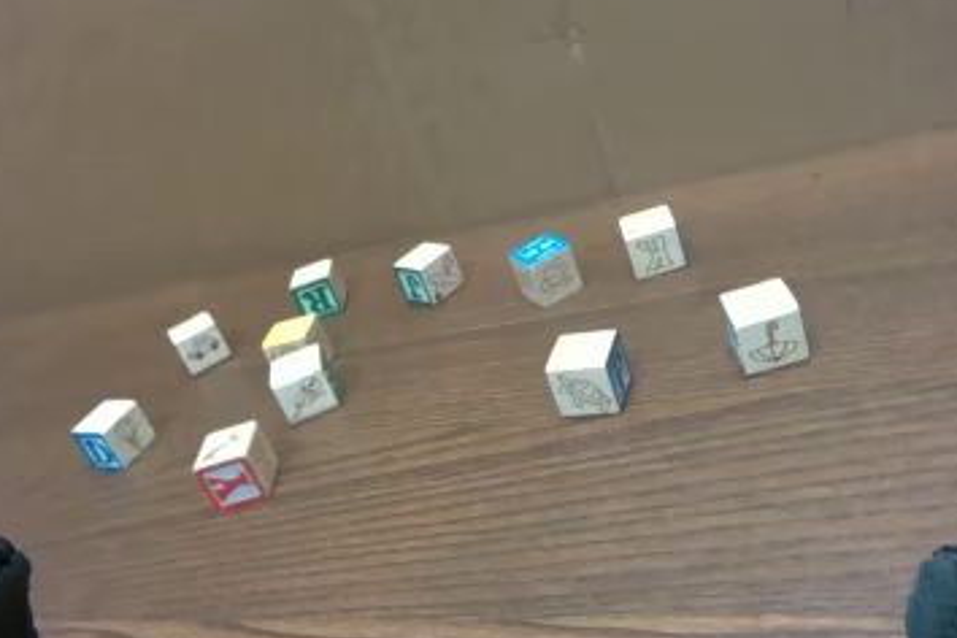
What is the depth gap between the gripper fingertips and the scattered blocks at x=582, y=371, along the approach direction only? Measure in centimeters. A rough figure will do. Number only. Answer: 28
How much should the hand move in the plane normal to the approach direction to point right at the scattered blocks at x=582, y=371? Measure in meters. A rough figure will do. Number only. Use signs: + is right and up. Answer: (0.04, -0.14)
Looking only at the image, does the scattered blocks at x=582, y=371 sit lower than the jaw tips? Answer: no
